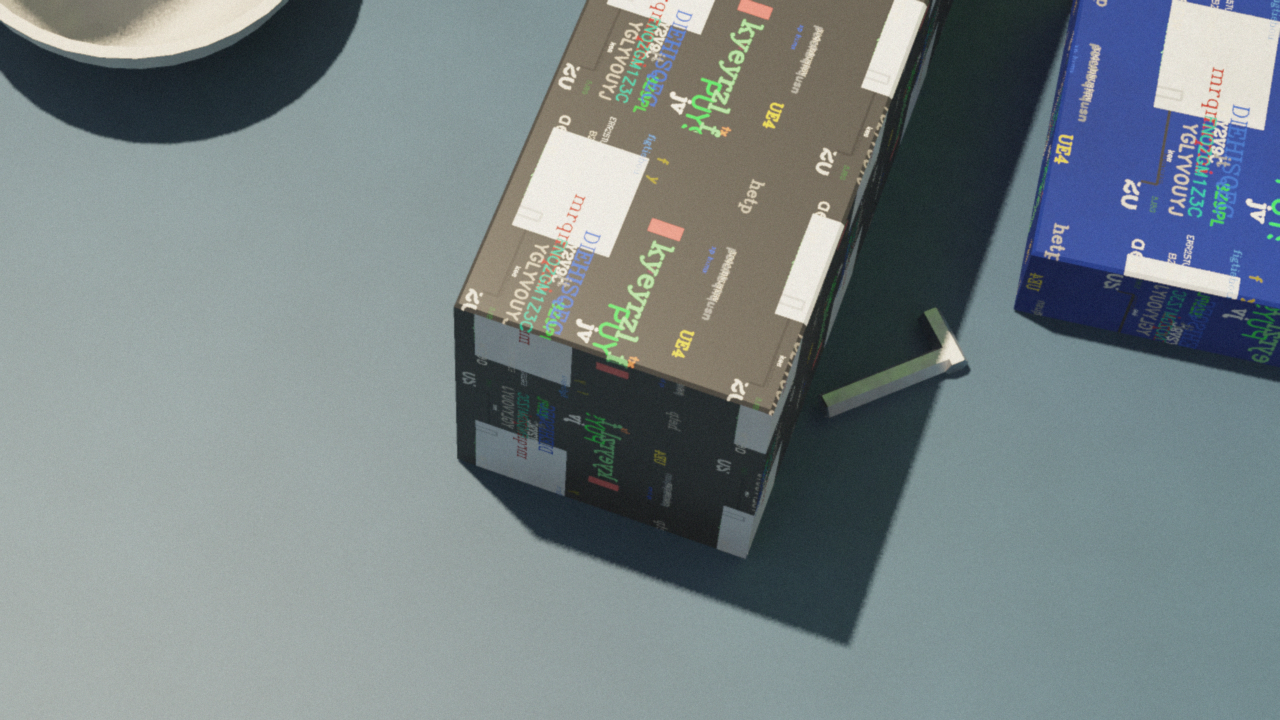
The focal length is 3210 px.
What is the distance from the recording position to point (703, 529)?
71.0 cm

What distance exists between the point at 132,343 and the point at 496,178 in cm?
9.4

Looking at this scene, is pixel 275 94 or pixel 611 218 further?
pixel 275 94

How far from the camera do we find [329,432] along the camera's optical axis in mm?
727

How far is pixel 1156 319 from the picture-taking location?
736 millimetres

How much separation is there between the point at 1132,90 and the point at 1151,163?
0.064 feet

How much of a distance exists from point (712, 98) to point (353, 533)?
0.129m

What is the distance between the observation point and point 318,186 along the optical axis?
754 mm

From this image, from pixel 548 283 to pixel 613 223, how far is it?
0.77 inches

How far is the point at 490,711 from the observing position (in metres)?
0.699

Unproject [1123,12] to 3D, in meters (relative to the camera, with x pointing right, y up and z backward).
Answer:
(0.113, 0.081, -0.750)

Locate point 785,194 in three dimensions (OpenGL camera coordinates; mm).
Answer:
(30, 35, -669)

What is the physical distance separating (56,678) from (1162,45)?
29.1cm

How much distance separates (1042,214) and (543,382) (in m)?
0.129

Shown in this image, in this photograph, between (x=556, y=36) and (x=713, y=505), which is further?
(x=556, y=36)

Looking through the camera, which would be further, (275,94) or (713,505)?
(275,94)

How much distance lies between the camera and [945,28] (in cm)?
78.0

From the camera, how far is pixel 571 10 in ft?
2.553

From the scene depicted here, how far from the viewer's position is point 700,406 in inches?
25.82

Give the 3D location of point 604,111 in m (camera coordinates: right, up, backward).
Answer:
(-0.007, 0.052, -0.676)

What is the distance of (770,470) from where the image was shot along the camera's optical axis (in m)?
0.698
